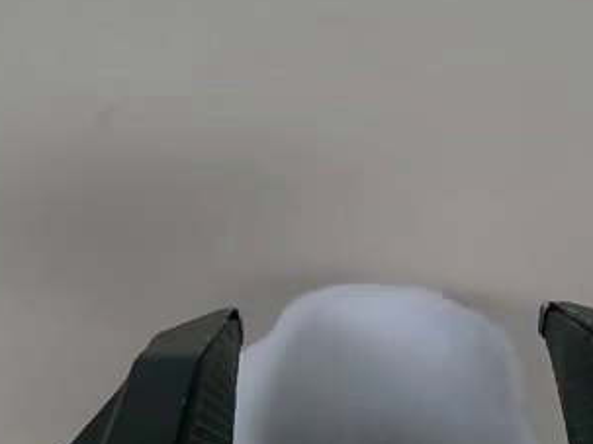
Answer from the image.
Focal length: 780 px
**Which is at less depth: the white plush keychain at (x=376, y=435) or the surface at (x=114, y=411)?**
The surface at (x=114, y=411).

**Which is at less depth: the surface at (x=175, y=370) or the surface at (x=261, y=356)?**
The surface at (x=175, y=370).

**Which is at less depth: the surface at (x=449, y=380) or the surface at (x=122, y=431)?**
The surface at (x=122, y=431).

